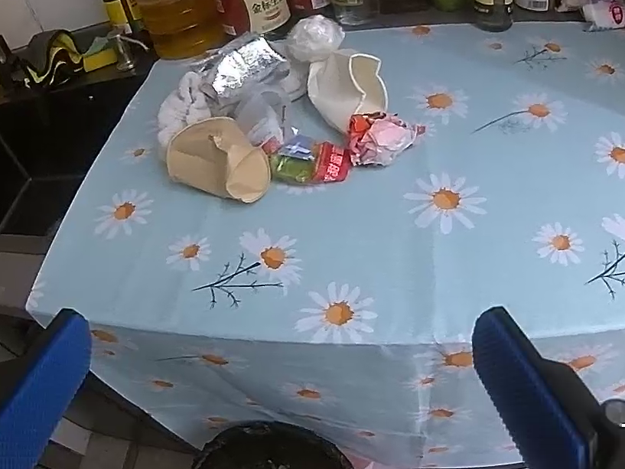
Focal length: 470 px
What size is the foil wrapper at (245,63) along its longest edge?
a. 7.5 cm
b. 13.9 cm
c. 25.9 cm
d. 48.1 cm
a
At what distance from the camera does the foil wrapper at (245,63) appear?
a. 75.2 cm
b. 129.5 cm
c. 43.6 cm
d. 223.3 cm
c
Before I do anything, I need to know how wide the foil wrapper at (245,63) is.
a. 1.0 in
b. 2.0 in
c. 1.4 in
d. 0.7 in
b
